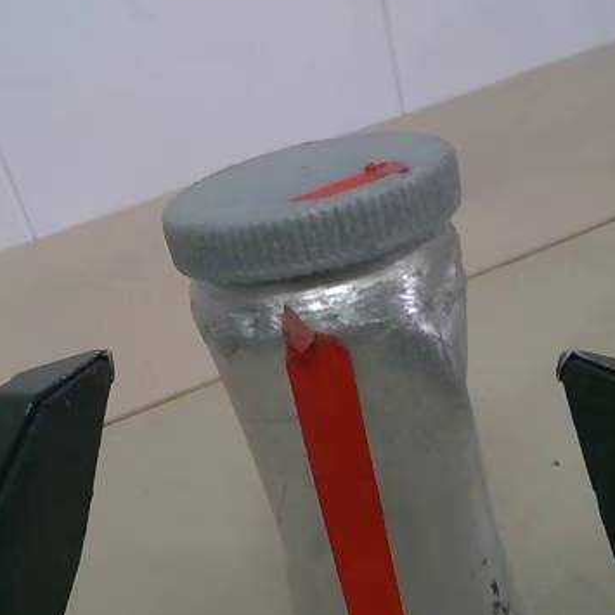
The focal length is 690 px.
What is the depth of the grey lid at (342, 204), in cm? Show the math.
Real size ≈ 4.4 cm
Endpoints: (167, 239), (459, 181)
Apparent size = √((459 − 167)² + (239 − 181)²) = 298 px
Depth = focal length × real size ÷ apparent size = 690 × 4.4 ÷ 298 = 10.2 cm
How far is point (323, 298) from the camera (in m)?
0.100
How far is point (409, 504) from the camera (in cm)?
11.7
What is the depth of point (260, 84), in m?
0.666
